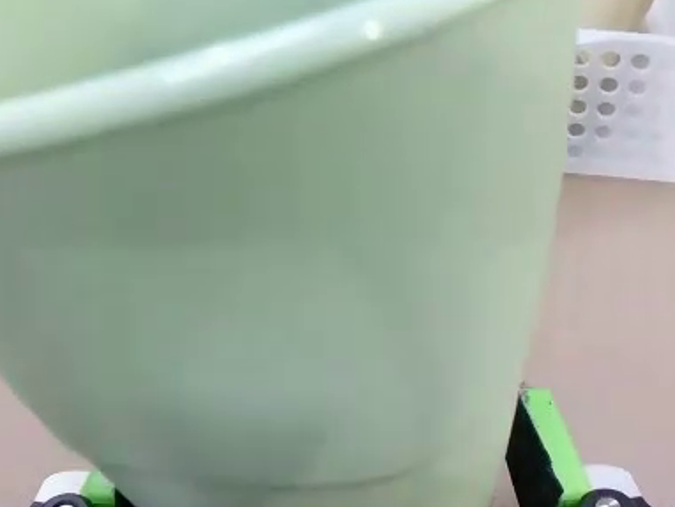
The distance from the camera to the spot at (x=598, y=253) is 230 mm.
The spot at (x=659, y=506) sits 155 mm from the camera.
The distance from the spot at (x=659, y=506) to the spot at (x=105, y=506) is 143 mm.
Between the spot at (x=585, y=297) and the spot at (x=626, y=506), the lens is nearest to the spot at (x=626, y=506).
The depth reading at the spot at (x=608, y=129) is 243 mm.
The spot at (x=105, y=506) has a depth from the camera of 101 mm.
